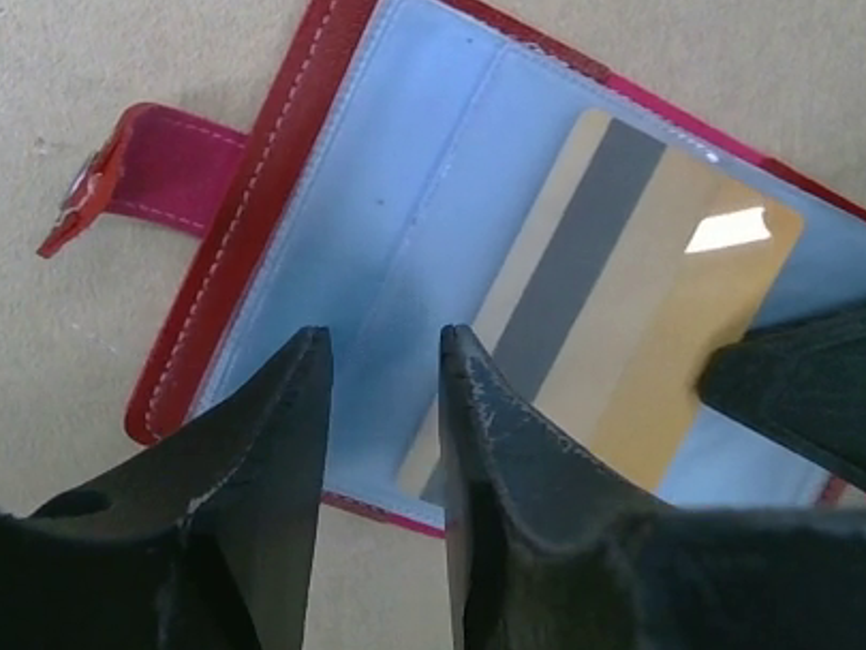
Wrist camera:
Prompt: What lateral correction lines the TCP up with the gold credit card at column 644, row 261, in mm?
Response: right by 52 mm

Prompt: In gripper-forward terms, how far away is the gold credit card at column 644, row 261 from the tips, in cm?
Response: roughly 2.3 cm

